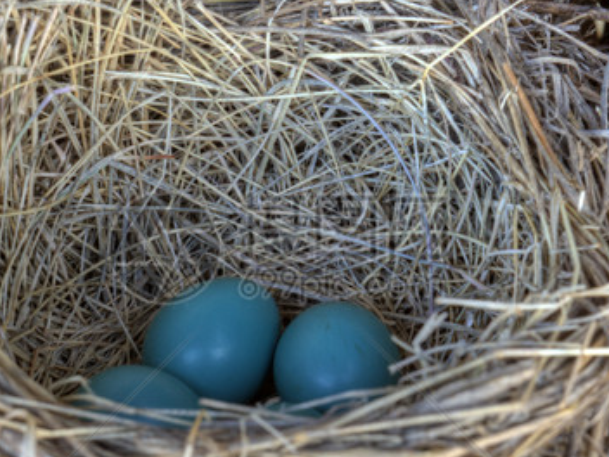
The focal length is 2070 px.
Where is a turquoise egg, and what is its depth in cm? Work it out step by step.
Pixel: (217, 338)
Opposite edges: (144, 352), (279, 326)
Span in the image = √((279 − 144)² + (352 − 326)²) = 137 px
Actual span ≈ 2.4 cm
Distance from the camera = focal length × actual span ÷ span in the image = 2070 × 2.4 ÷ 137 = 36.3 cm
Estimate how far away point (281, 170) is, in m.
0.38
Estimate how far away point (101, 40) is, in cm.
36.5
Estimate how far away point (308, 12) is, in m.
0.37
